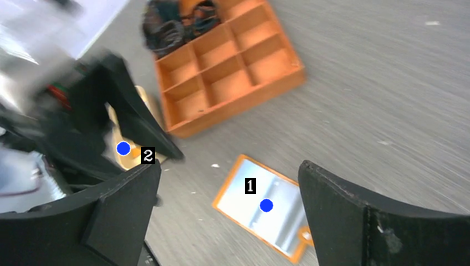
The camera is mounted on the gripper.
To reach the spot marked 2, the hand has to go left.
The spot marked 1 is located 25.0 cm from the end effector's fingertips.
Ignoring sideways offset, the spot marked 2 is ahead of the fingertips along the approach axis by 21.9 cm.
